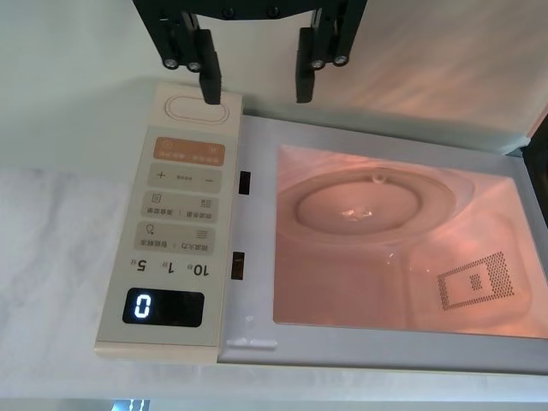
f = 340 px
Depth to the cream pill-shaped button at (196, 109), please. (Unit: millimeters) 348 mm.
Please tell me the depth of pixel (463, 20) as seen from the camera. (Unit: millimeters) 295 mm.
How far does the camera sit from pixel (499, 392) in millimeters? 648 mm.
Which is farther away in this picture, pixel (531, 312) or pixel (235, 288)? Pixel (531, 312).
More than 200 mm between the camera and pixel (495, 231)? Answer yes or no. Yes.
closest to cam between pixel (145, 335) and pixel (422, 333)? Pixel (145, 335).
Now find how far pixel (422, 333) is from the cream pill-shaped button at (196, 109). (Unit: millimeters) 301 mm.
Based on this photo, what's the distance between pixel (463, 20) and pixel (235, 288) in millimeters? 305 mm.
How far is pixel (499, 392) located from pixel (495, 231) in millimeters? 451 mm.
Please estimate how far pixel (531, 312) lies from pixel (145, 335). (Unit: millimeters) 369 mm.
